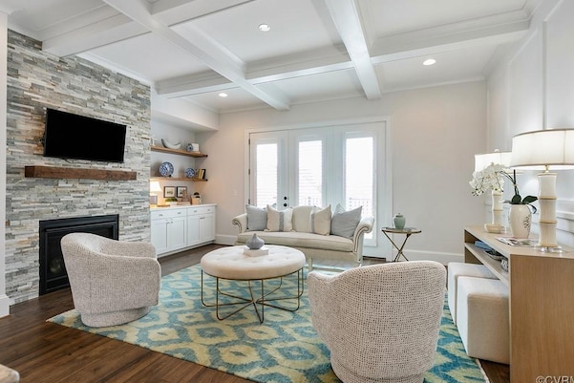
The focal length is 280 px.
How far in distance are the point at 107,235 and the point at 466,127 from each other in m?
5.34

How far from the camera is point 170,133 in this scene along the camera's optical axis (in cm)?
563

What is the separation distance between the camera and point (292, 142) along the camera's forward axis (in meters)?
5.34

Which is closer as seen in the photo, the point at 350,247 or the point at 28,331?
the point at 28,331

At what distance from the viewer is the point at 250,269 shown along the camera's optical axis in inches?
91.7

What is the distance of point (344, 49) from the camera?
3.28 m

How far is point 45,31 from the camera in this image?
3038 millimetres

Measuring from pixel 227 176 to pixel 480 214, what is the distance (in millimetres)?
4520

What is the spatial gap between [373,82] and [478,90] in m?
1.57

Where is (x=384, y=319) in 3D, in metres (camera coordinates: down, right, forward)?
(0.66, 0.51, 1.46)

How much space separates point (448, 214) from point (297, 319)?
3.04 m

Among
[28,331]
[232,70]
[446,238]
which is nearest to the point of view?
[28,331]

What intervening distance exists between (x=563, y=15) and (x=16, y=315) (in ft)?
17.1

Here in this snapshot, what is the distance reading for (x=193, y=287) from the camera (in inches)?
130

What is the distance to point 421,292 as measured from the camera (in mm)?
1450

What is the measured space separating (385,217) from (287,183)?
1879mm

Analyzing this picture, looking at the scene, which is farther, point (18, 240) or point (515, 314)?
point (18, 240)

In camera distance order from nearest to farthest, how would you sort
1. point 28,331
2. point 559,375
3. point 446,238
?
point 559,375
point 28,331
point 446,238

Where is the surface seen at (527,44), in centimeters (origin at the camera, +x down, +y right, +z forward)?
(-142, 233, 268)

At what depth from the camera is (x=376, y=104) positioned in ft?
15.4

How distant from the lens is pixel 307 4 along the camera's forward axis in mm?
2537

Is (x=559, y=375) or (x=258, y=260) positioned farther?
(x=258, y=260)

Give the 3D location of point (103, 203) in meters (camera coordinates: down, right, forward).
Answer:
(0.16, -2.44, 3.79)
